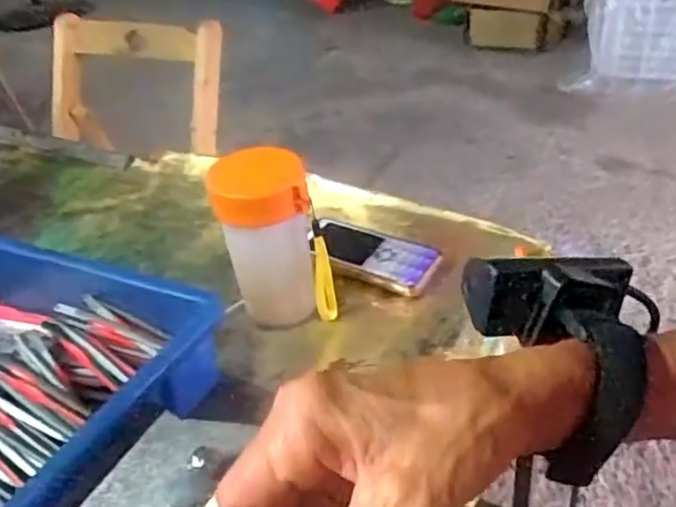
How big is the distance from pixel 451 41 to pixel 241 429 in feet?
7.68

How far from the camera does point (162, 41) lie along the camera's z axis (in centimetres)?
122.6

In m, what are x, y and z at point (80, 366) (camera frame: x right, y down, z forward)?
(-0.172, 0.076, 0.468)

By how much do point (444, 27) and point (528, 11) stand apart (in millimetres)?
302

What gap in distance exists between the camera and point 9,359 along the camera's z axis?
1.495ft

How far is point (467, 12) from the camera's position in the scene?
2438mm

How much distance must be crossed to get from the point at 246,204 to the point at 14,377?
7.24 inches

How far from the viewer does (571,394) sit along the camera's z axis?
238 millimetres

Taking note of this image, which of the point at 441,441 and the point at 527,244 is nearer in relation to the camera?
the point at 441,441

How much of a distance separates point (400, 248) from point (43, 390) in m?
0.30

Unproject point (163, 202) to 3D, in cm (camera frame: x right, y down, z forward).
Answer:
(-18.4, -5.3, 73.1)

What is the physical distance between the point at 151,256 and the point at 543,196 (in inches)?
45.87

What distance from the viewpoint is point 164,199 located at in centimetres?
73.5

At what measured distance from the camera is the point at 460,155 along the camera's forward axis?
177.9 centimetres

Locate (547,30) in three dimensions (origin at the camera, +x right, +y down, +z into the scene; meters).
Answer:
(0.708, -0.755, 2.285)

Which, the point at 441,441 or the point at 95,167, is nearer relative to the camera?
the point at 441,441

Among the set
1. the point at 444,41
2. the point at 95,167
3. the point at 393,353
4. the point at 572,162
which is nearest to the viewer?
the point at 393,353

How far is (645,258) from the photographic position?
1391 mm

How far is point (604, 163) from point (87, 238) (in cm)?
134.5

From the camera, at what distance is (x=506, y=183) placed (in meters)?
1.66

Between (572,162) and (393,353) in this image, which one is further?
(572,162)

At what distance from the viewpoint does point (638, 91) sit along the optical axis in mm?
1910

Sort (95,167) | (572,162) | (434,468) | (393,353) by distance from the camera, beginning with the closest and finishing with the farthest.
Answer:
(434,468) → (393,353) → (95,167) → (572,162)
